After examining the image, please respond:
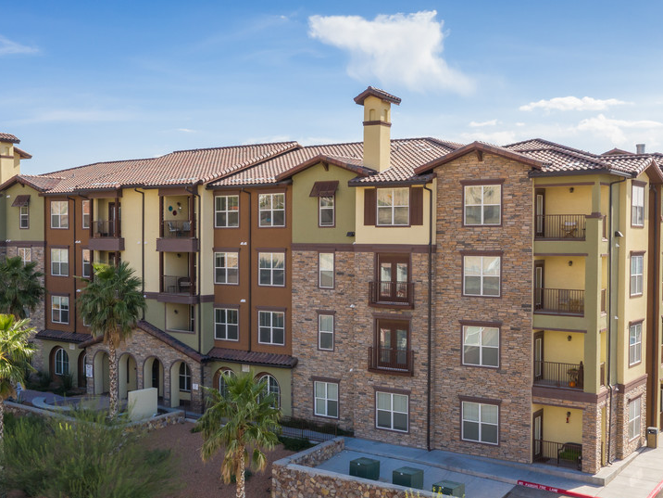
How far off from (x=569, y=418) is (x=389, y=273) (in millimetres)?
10143

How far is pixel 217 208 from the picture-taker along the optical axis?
39.9 meters

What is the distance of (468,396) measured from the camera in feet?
101

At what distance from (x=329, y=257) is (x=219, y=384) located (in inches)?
397

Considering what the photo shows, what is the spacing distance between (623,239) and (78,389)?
33621 mm

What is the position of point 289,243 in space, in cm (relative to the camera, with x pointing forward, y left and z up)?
(3726, 223, 29)

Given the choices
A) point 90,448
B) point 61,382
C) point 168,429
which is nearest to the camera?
point 90,448

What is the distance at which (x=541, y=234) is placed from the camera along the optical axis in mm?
29835

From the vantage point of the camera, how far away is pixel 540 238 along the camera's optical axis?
29.3m

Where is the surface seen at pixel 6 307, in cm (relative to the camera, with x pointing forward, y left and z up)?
(4259, 1964, -354)

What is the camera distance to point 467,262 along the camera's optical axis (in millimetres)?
30897

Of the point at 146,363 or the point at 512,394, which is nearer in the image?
the point at 512,394

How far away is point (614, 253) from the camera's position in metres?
29.5

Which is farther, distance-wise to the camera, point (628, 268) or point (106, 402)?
point (106, 402)

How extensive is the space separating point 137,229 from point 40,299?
965cm

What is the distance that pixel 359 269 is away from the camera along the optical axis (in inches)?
1334

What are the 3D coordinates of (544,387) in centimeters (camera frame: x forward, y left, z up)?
(2907, -879, -571)

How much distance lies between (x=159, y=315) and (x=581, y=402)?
24.2m

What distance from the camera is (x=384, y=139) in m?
34.3

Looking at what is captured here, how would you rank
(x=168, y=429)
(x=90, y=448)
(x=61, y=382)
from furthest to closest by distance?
(x=61, y=382), (x=168, y=429), (x=90, y=448)

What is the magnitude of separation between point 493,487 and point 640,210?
1381 centimetres

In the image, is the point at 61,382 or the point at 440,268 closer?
the point at 440,268

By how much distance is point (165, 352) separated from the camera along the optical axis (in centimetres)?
4017
